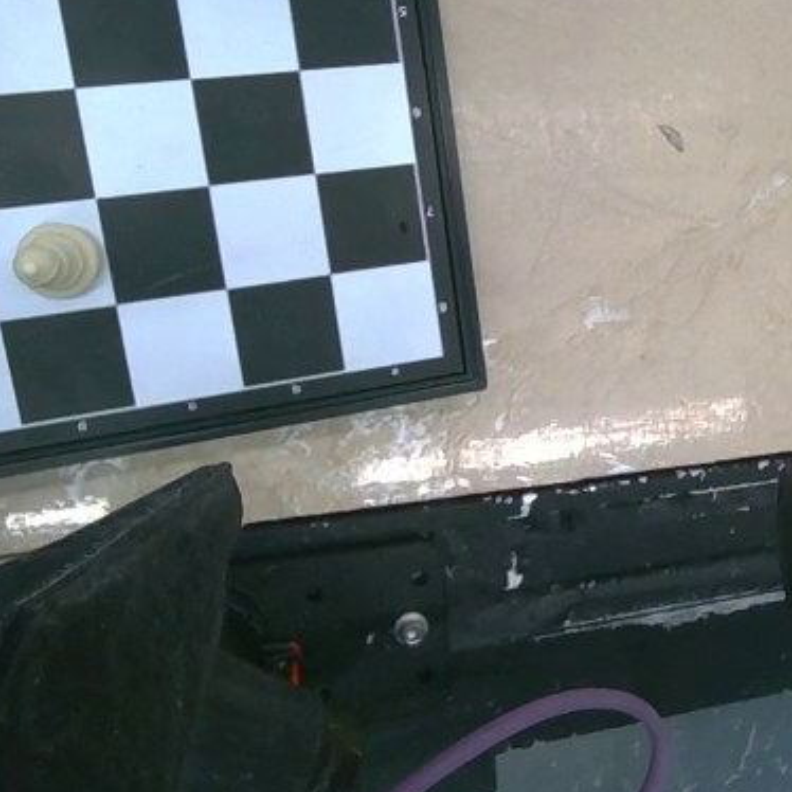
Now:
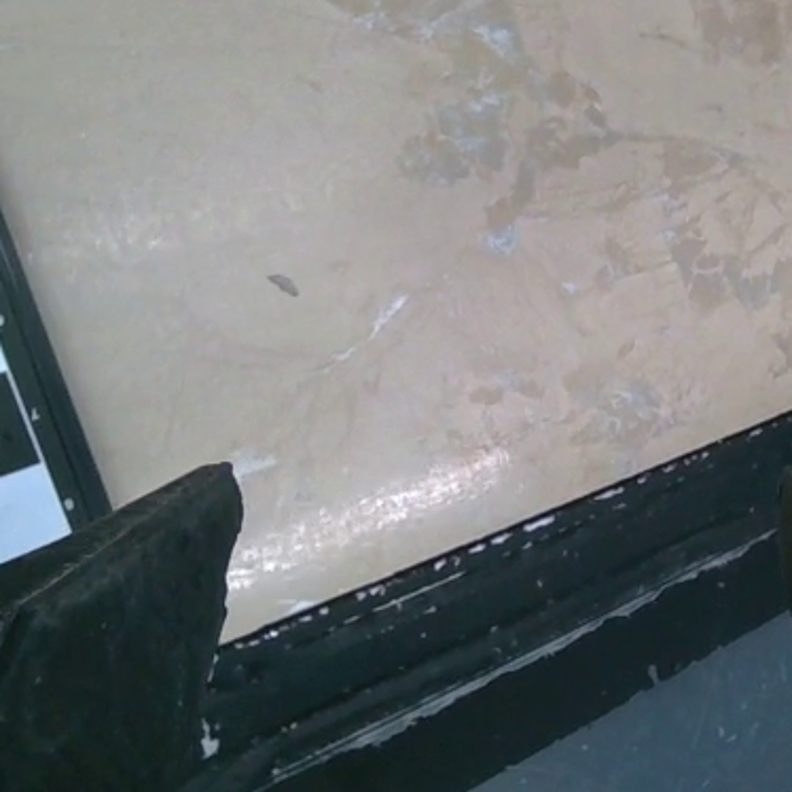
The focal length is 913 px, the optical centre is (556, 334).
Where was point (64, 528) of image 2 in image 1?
[435, 330]
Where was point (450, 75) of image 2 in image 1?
out of view
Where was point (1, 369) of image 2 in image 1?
[409, 161]
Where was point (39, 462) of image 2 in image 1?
[425, 259]
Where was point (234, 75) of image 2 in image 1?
out of view
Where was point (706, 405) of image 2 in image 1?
out of view
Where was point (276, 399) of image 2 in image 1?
[641, 253]
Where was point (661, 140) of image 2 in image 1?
out of view
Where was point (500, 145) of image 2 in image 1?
out of view
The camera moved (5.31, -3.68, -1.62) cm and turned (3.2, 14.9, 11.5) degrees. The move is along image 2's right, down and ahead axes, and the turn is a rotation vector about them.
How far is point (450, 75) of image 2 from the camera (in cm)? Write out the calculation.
Match in image 1: out of view, so can't triangulate
Depth ~ 44.1 cm
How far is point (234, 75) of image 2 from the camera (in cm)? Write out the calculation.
Match in image 1: out of view, so can't triangulate
Depth ~ 38.4 cm
